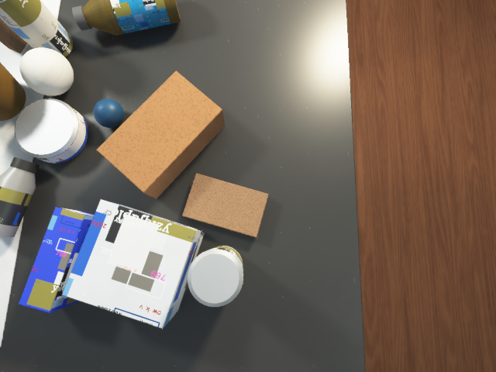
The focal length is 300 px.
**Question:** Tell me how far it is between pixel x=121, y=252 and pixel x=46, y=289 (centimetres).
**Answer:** 10.1 cm

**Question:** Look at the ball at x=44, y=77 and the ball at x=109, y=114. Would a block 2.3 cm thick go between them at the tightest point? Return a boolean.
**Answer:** True

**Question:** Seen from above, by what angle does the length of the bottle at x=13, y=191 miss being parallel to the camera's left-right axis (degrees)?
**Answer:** 73°

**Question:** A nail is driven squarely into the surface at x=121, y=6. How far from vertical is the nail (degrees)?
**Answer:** 34°

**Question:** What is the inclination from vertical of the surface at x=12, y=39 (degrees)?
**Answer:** 0°

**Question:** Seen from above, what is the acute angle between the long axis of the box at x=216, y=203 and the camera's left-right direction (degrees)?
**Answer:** 16°

